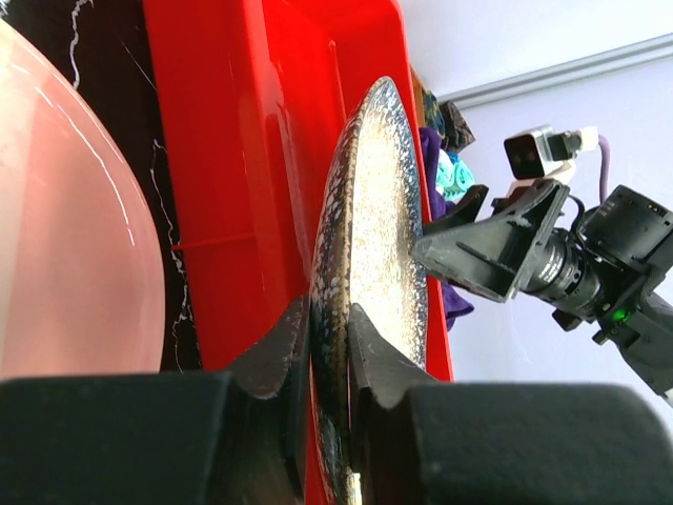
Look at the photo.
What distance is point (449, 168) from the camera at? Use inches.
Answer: 25.0 in
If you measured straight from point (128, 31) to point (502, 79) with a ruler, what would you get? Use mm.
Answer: 706 mm
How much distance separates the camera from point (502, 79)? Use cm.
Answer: 74.3 cm
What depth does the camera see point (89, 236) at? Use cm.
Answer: 16.9 cm
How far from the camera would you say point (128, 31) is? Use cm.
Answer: 20.5 cm
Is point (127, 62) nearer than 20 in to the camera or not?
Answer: Yes
